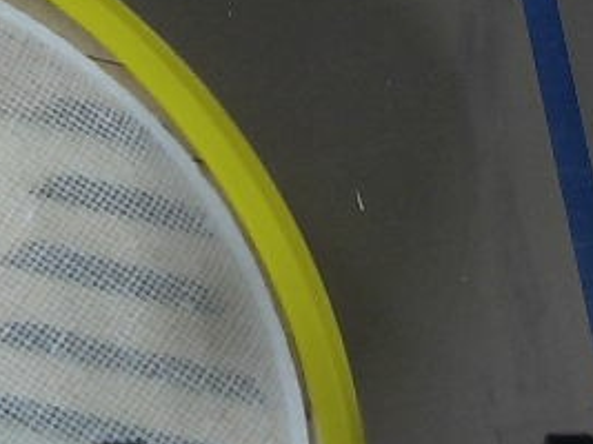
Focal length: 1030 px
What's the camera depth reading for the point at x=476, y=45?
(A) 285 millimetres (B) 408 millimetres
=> A
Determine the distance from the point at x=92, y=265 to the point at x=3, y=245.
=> 17 millimetres.
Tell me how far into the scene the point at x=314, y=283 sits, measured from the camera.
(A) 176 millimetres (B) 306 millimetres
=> A
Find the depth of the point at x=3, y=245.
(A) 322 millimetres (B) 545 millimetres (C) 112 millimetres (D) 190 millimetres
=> D
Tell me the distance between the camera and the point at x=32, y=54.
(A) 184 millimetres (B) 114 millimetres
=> A
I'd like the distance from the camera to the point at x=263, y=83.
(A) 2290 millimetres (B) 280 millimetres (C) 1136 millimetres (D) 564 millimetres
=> B
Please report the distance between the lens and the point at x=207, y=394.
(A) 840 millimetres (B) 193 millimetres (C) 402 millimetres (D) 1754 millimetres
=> B
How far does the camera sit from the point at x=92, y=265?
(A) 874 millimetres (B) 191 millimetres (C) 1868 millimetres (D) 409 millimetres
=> B
